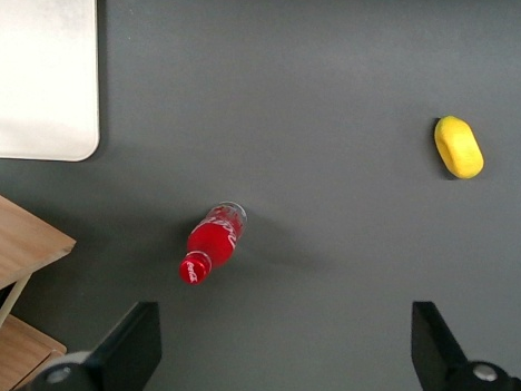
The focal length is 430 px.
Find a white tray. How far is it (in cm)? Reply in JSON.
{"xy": [21, 18], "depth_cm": 56.5}
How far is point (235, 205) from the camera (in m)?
0.602
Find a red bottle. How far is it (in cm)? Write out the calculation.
Position in the image: (212, 241)
Endpoints: (192, 233), (231, 253)
Size in pixels = √((231 − 192)² + (253 − 233)²) = 44 px
Actual size ≈ 5.0 cm
Depth = focal length × actual size ÷ size in pixels = 430 × 5.0 ÷ 44 = 48.9 cm
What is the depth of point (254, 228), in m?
0.609
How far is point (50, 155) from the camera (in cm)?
59.1
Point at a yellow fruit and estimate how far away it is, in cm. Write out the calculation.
Position in the image: (454, 139)
Endpoints: (445, 117), (471, 177)
Size in pixels = √((471 − 445)² + (177 − 117)²) = 65 px
Actual size ≈ 8.6 cm
Depth = focal length × actual size ÷ size in pixels = 430 × 8.6 ÷ 65 = 56.9 cm
